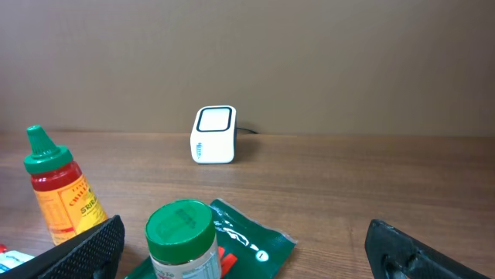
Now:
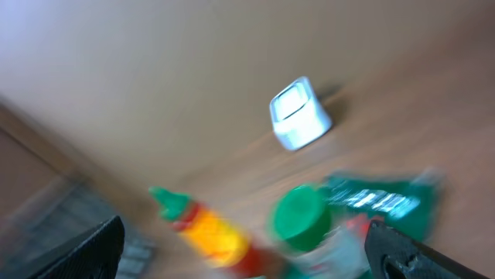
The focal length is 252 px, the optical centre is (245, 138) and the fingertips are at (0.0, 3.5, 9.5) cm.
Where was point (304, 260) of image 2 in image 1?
[169, 270]
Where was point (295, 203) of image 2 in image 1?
[185, 213]
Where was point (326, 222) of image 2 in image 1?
[208, 243]
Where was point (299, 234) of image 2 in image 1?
[179, 245]
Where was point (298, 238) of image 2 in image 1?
[176, 248]
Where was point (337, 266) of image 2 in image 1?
out of view
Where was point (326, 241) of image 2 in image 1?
[198, 259]
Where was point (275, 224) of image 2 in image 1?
[157, 225]
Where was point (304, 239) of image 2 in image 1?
[180, 251]
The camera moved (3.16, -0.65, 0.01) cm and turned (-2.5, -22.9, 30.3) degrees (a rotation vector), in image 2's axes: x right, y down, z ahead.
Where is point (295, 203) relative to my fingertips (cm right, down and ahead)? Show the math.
In image 1: (185, 213)
Lens distortion: small
With the camera's turn undone = (185, 213) rotated by (2.5, 22.9, -30.3) degrees = (326, 196)
Parallax in x = 326 - 295 = 31 px
Pixels from centre = 326 - 245 = 81 px
Depth = (focal length * move right - pixels from centre * move ahead) / parallax = (252 * 3.16 - 81 * 0.01) / 31 = (796.32 - 0.81) / 31 = 795.51 / 31 = 25.7 cm
Right of the camera = (x - centre x) * depth / focal length = (295 - 245) * 25.7 / 252 = 5.1 cm
Down from the camera = (y - centre y) * depth / focal length = (203 - 138) * 25.7 / 252 = 6.6 cm
From the fingertips = (right, down, depth) - fingertips = (5.1, 6.6, 25.7) - (0.0, 3.5, 9.5) = (5.1, 3.1, 16.2) cm
Between the fingers? no
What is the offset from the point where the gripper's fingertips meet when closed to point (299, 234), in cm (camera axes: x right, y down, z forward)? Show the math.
In image 1: (179, 245)
Lens distortion: small
With the camera's turn undone = (179, 245) rotated by (2.5, 22.9, -30.3) degrees = (337, 227)
Parallax in x = 337 - 299 = 38 px
Pixels from centre = 337 - 245 = 92 px
Depth = (focal length * move right - pixels from centre * move ahead) / parallax = (252 * 3.16 - 92 * 0.01) / 38 = (796.32 - 0.92) / 38 = 795.4 / 38 = 20.9 cm
Right of the camera = (x - centre x) * depth / focal length = (299 - 245) * 20.9 / 252 = 4.5 cm
Down from the camera = (y - centre y) * depth / focal length = (234 - 138) * 20.9 / 252 = 8.0 cm
From the fingertips = (right, down, depth) - fingertips = (4.5, 8.0, 20.9) - (0.0, 3.5, 9.5) = (4.5, 4.5, 11.4) cm
Between the fingers? no
